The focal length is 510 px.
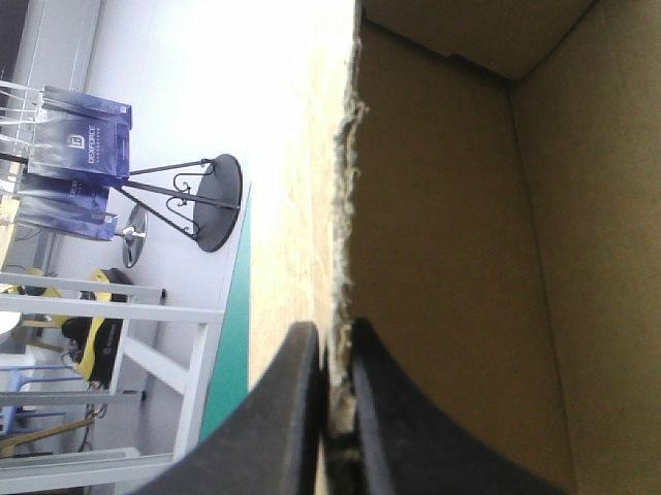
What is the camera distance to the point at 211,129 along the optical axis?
2688 mm

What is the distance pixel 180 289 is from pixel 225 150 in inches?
33.29

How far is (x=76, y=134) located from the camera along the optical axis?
2197 mm

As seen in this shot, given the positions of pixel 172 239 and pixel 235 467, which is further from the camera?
pixel 172 239

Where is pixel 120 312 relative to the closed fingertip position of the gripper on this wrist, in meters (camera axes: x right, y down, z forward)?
(-0.760, 0.303, 1.767)

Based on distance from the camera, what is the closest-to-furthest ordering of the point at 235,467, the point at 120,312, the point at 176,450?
the point at 235,467 < the point at 120,312 < the point at 176,450

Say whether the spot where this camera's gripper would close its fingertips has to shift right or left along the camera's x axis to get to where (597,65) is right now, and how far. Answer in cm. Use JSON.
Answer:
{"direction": "right", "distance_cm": 12.1}

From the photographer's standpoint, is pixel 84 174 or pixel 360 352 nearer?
pixel 360 352

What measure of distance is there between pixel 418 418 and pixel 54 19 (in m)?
4.80

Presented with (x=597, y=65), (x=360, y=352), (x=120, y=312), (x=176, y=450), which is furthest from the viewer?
(x=176, y=450)

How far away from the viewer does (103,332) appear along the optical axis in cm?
310.5

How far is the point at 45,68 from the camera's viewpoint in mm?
4022

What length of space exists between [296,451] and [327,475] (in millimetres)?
25

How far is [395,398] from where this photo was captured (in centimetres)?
8.2

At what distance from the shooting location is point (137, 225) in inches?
135.13

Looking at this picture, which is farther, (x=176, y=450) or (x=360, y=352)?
(x=176, y=450)

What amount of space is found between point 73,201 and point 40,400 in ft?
5.32

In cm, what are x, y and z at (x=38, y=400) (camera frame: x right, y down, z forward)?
(-175.5, 109.0, 314.4)

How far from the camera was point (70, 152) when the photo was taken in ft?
7.15

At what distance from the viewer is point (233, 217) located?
2484 millimetres

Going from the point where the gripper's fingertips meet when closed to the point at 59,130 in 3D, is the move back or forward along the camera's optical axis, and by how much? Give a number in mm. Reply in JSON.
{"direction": "forward", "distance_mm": 2041}

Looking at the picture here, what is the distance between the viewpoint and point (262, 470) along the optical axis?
63 mm

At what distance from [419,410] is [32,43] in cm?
472.1

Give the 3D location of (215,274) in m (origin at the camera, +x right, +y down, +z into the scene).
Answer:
(-0.560, 0.265, 2.562)

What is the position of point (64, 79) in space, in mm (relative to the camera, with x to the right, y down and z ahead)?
(-2085, -1135, 4101)

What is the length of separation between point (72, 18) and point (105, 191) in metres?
2.56

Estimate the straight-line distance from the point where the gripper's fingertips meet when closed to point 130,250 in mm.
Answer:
3556
